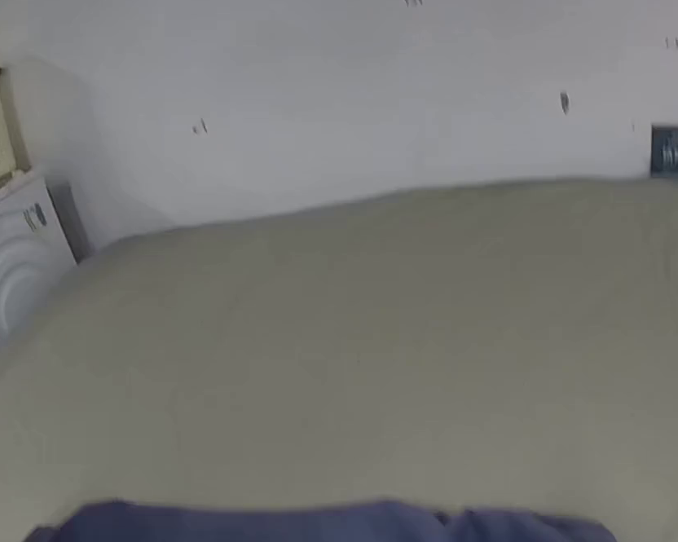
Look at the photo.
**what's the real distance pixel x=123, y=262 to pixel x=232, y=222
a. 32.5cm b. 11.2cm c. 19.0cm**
a.

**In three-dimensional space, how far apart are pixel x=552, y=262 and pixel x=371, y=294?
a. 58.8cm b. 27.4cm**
b.

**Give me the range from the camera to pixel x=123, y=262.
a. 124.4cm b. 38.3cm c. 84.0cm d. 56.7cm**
a.

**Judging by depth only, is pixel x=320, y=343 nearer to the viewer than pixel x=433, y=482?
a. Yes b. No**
b.

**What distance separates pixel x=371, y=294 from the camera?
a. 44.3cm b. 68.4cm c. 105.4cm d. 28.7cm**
b.

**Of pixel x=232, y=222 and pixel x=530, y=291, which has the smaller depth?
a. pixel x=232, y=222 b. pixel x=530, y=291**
b.

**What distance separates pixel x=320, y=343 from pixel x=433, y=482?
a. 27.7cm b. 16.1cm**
a.

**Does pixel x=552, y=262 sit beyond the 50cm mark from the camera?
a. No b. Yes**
b.

